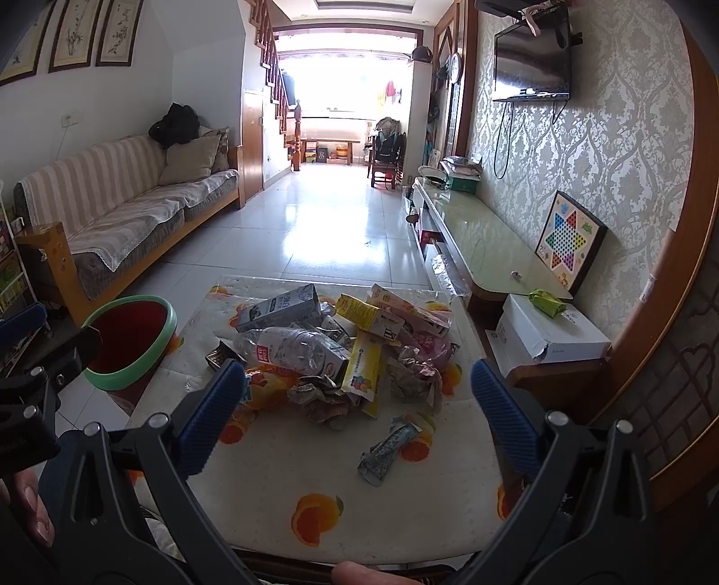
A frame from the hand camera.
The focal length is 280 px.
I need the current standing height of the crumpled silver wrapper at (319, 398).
2.7 inches
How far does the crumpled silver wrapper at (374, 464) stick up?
1.1 inches
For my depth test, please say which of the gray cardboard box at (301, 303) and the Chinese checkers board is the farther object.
the Chinese checkers board
